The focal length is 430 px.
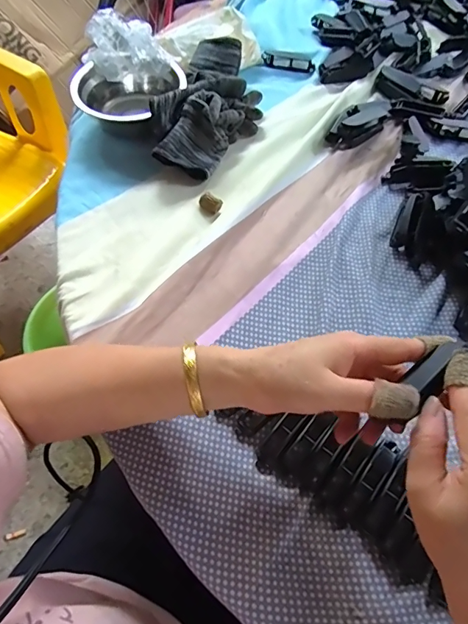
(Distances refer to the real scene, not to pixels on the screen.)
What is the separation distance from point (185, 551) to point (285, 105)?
54.0 cm

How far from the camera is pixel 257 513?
323mm

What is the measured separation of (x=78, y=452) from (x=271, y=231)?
0.93 metres

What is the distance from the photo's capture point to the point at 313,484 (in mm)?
331

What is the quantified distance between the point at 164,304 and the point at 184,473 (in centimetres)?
15.6

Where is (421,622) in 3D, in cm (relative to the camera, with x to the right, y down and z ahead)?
(12.8, 21.3, 29.1)

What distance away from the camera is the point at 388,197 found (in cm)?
49.6

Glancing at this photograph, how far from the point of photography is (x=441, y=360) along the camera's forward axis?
10.60 inches

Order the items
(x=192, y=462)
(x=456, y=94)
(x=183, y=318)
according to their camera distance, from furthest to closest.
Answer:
(x=456, y=94) → (x=183, y=318) → (x=192, y=462)

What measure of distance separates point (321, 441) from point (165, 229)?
274mm

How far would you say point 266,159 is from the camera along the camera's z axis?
520 mm

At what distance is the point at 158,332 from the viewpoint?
400 mm

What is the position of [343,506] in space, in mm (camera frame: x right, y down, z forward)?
(84, 150, 328)

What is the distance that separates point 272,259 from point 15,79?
1.08 m

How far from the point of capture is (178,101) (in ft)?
1.62

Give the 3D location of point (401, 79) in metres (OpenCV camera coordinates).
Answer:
(0.238, -0.331, 0.605)

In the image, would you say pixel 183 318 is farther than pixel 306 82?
No

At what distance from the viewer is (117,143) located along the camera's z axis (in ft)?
1.74

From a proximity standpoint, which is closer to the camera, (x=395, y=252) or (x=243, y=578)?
(x=243, y=578)

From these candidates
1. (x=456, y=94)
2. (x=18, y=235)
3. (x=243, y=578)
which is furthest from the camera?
(x=18, y=235)

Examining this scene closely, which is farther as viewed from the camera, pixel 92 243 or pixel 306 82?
pixel 306 82

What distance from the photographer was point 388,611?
294 millimetres

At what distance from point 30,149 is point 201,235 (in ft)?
3.19
